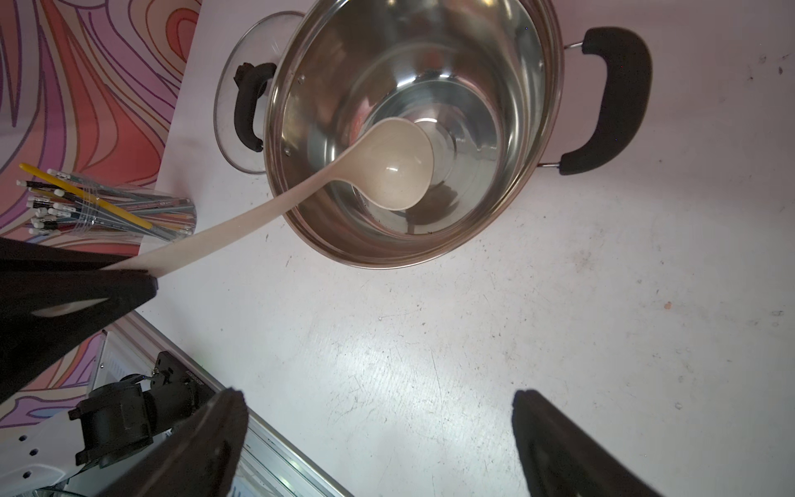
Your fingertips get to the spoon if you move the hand 0.00 metres to the left, 0.03 metres up and 0.21 metres forward.
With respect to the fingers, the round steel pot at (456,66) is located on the right.
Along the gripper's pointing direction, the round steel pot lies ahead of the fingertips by 0.29 metres.
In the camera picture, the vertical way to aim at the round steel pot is up.
